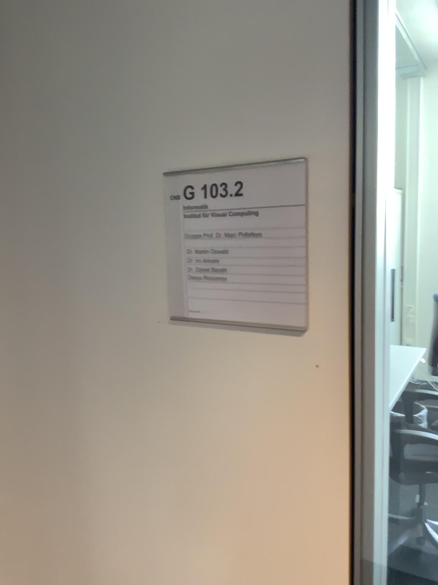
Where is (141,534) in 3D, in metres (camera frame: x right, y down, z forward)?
(-0.13, 0.42, 0.81)

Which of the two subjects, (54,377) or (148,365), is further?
(54,377)

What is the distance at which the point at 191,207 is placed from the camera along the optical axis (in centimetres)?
68

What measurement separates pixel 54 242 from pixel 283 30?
50 cm

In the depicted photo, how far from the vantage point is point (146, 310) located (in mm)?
749

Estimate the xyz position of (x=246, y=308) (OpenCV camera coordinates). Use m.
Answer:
(0.04, 0.03, 0.65)

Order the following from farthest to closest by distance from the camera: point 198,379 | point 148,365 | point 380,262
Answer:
1. point 148,365
2. point 198,379
3. point 380,262

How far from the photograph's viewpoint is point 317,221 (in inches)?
23.3

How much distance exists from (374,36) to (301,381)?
43 centimetres

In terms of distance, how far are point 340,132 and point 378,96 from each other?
7 cm

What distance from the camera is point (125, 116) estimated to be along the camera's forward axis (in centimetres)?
72

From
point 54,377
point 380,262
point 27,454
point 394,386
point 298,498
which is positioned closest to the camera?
point 380,262

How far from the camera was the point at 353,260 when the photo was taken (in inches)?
22.8

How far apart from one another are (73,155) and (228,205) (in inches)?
11.8

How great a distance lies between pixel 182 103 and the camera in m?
0.67

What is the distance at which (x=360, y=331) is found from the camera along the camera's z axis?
0.59 m

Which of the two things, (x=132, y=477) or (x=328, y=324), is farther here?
(x=132, y=477)

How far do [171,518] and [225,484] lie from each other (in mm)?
134

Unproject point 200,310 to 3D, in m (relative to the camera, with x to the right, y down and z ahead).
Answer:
(-0.02, 0.04, 0.69)

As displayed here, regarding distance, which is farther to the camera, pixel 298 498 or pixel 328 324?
pixel 298 498

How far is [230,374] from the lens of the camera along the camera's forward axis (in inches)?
27.0

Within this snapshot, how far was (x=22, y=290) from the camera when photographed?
0.89 meters

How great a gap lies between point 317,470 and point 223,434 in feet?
0.47
